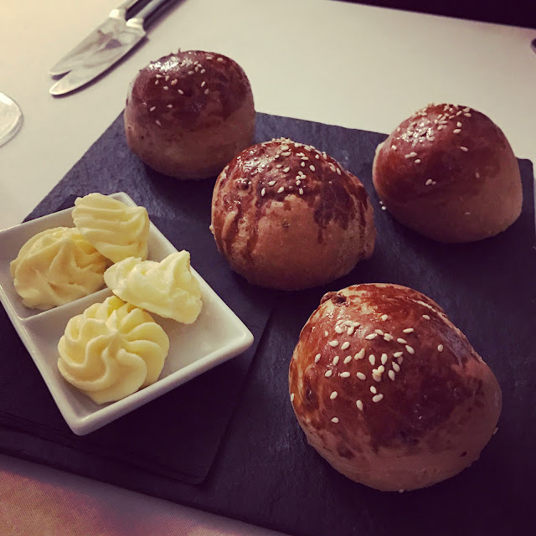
| width of the swirled butter at (112, 350) in scene | 39 millimeters |
| the glazed bread roll at (391, 389) grip opening | 72 millimeters |
